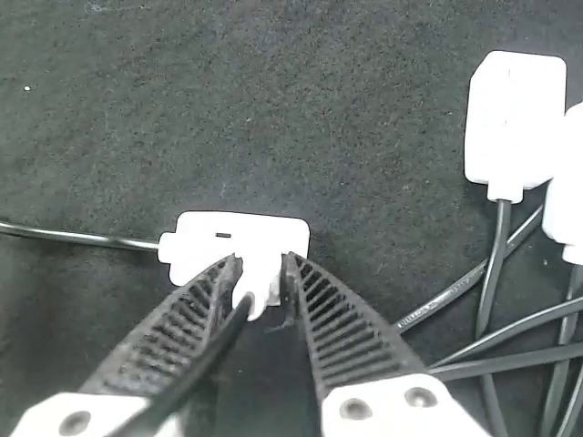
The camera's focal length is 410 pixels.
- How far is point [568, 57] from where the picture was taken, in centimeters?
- about 17.1 cm
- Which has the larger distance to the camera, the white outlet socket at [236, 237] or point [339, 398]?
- the white outlet socket at [236, 237]
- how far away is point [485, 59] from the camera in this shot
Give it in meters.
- about 0.163 m
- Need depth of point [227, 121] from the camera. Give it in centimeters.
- about 17.9 cm
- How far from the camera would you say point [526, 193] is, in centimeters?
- about 16.0 cm
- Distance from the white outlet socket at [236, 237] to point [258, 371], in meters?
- about 0.054 m
